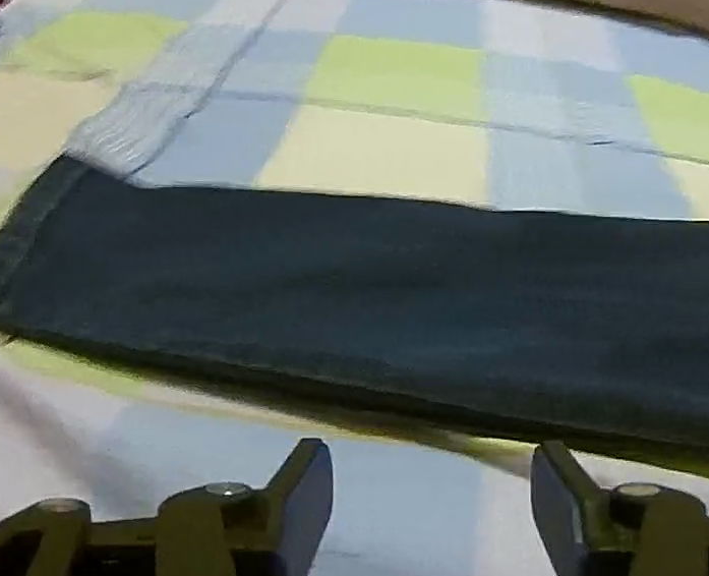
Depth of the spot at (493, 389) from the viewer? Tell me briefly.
Estimated at 11.9 inches.
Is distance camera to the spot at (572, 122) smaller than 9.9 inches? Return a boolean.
false
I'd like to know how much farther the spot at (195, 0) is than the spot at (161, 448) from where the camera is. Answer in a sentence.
The spot at (195, 0) is 18.4 inches farther back.
